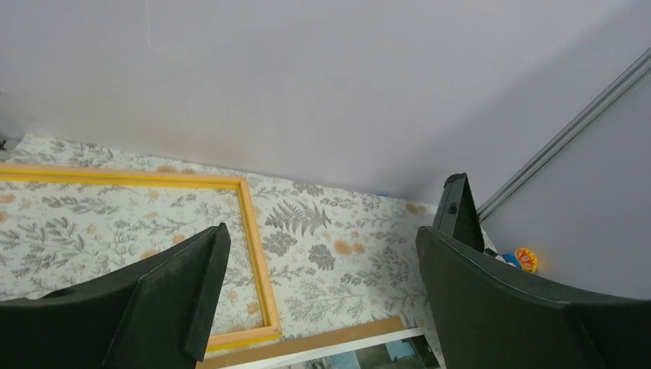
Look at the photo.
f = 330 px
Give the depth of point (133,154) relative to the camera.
0.653 meters
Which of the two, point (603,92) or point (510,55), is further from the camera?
point (603,92)
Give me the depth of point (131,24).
0.485 meters
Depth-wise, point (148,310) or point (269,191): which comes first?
point (148,310)
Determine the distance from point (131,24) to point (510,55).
0.677 meters
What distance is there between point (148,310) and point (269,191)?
0.657 meters
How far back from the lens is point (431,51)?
0.612 meters
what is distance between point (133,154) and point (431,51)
0.611 meters
